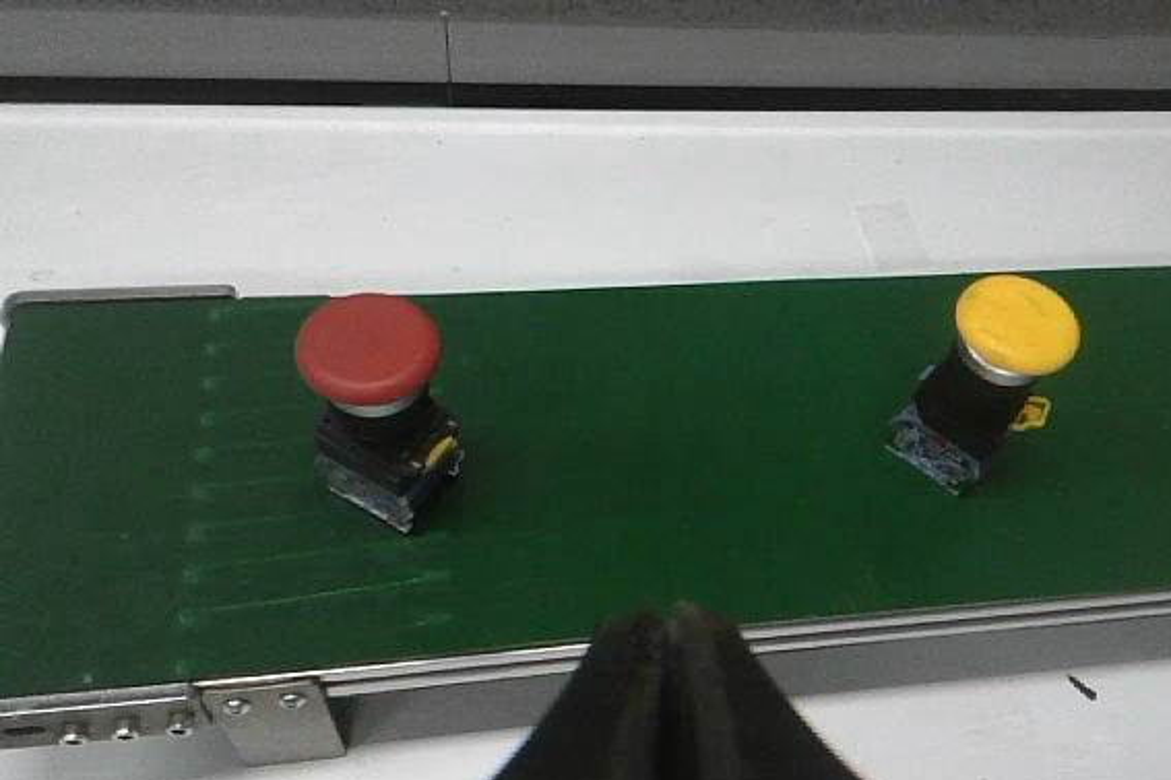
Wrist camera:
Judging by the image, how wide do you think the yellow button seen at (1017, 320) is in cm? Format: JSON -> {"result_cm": 3.8}
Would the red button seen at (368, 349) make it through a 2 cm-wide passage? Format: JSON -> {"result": false}
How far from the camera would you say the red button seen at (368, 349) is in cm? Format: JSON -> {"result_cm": 28.5}
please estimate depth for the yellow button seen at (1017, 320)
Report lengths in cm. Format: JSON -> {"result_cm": 31.2}
